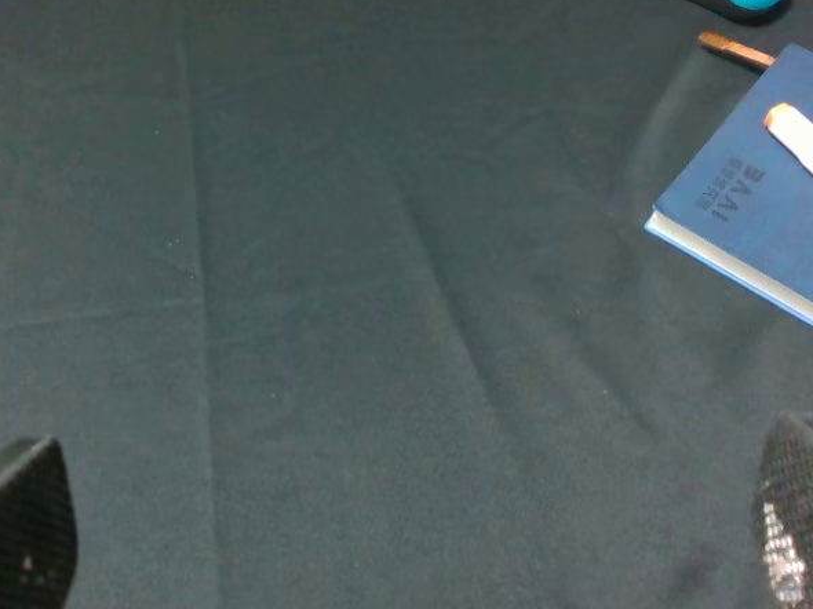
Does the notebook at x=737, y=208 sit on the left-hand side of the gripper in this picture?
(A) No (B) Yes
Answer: A
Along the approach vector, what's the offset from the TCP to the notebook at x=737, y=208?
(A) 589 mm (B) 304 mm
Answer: B
